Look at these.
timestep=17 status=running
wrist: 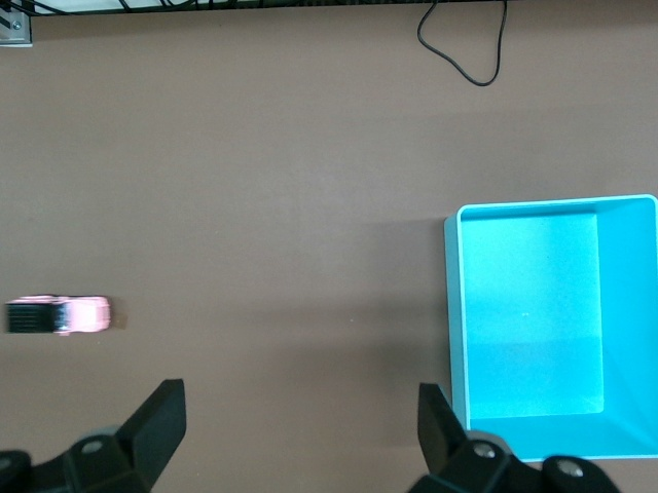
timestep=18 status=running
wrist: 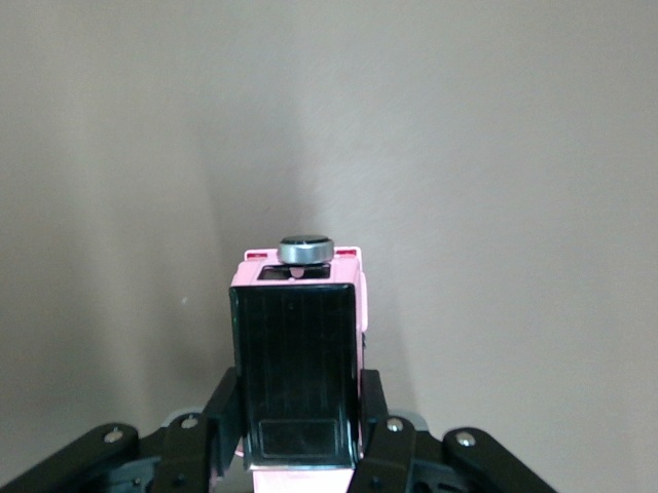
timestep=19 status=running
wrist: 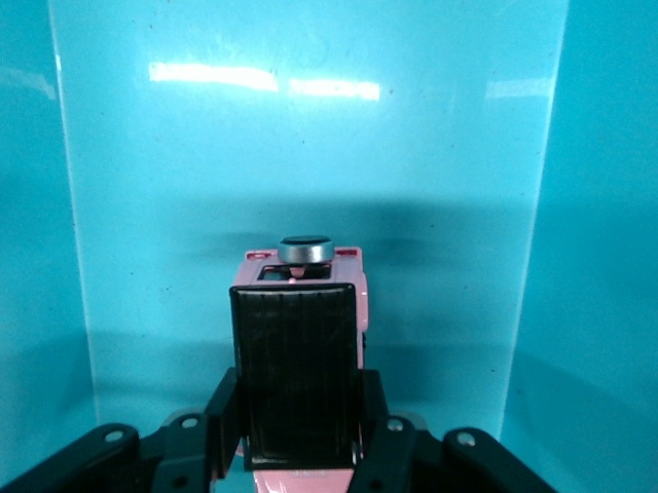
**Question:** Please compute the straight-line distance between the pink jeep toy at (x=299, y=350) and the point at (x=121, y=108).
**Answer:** 13.5 centimetres

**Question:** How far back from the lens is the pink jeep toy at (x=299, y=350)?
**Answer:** 13.6 centimetres

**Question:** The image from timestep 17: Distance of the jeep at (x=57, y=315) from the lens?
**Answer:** 55.2 centimetres

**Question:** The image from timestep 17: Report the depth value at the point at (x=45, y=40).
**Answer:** 59.2 centimetres

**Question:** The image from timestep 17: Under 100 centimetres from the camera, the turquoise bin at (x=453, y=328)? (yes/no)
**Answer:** Yes

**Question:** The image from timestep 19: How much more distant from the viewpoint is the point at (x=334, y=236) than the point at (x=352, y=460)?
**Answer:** 5.3 centimetres

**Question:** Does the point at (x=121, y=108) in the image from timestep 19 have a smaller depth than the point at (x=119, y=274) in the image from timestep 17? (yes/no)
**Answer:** Yes

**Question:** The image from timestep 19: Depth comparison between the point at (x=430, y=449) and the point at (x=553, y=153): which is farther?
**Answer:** The point at (x=553, y=153)

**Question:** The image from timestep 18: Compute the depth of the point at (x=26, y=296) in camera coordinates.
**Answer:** 25.6 centimetres

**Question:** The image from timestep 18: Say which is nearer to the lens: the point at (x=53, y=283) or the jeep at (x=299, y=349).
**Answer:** The jeep at (x=299, y=349)

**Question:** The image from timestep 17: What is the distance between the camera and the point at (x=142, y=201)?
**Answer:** 59.2 centimetres

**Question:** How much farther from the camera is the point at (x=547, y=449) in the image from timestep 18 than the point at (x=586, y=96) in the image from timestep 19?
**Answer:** 12.7 centimetres

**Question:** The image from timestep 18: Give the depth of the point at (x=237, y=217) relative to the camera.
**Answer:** 26.1 centimetres

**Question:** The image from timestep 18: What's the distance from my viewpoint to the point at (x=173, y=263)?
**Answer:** 26.1 centimetres

